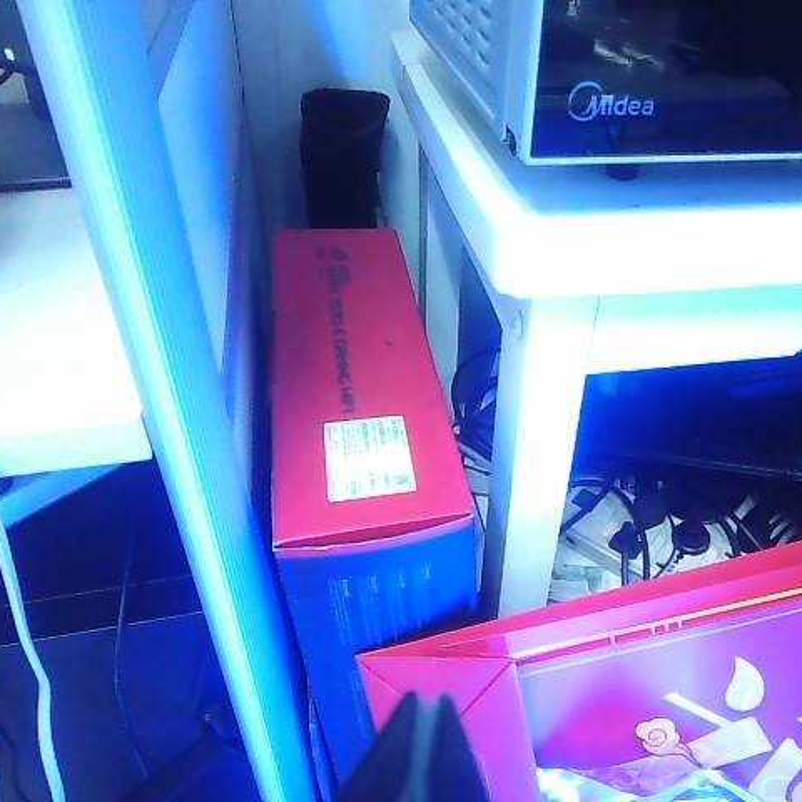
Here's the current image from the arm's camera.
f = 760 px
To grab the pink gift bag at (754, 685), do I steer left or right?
right
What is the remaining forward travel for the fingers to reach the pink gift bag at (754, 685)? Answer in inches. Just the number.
10.1
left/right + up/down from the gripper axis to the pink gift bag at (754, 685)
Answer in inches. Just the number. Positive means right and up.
(6.3, -11.5)
